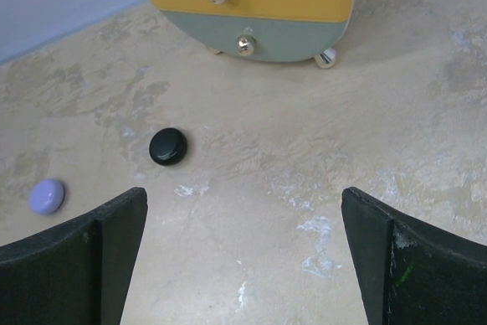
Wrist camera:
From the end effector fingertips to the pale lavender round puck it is 39 centimeters.
